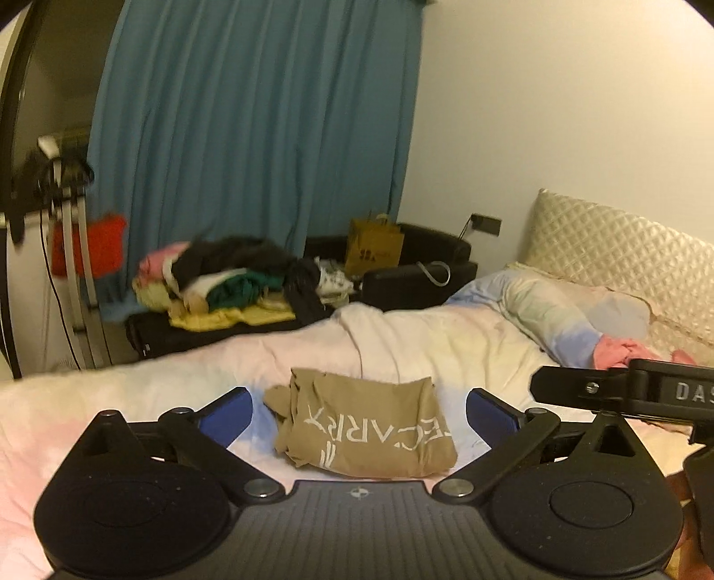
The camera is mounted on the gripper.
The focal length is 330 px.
**Question:** What's the distance to the blue curtain seen at (250, 134) from the camera position? Use a full sentence.
**Answer:** The blue curtain seen at (250, 134) is at a depth of 132 centimeters.

**Question:** what is distance between the surface at (257, 449) and the pastel bed cover seen at (134, 402)
Use a full sentence.
**Answer:** A string stretched from the surface at (257, 449) to the pastel bed cover seen at (134, 402) would measure 24 centimeters.

**Question:** For the log: distance between the quilted headboard seen at (625, 258) and the brown paper bag seen at (375, 247)? Use a full sentence.
**Answer:** Taking depth into account, the quilted headboard seen at (625, 258) and the brown paper bag seen at (375, 247) are 116 centimeters apart.

**Question:** distance between the blue curtain seen at (250, 134) and the surface at (136, 294)? Use a full sentence.
**Answer:** The distance from the blue curtain seen at (250, 134) to the surface at (136, 294) is 87 centimeters.

**Question:** What's the camera depth reading for the pastel bed cover seen at (134, 402)? Use a full sentence.
**Answer:** Relative to the camera, the pastel bed cover seen at (134, 402) sits at a depth of 44 centimeters.

**Question:** depth of the brown paper bag seen at (375, 247) relative to the surface at (332, 384), how much more
Use a full sentence.
**Answer:** The depth gap between the surface at (332, 384) and the farther brown paper bag seen at (375, 247) is 114 centimeters.

